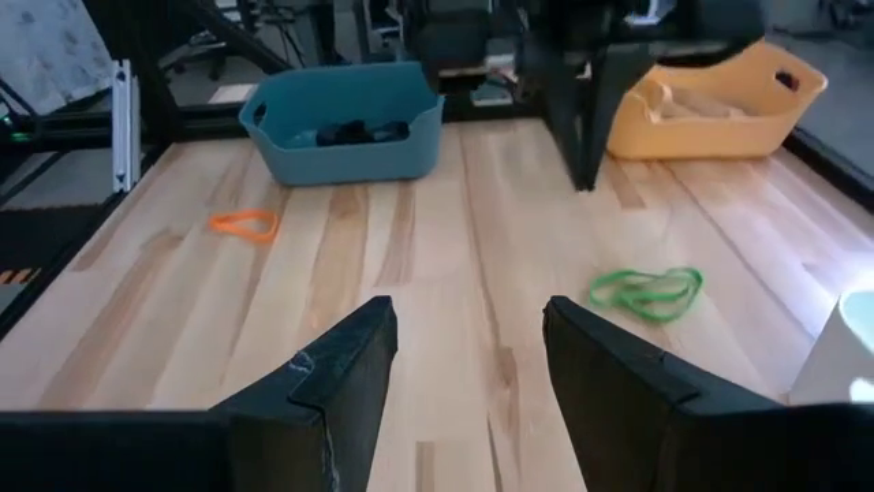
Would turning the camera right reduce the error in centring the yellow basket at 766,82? Yes
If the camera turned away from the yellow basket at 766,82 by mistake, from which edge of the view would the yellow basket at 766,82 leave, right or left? Right
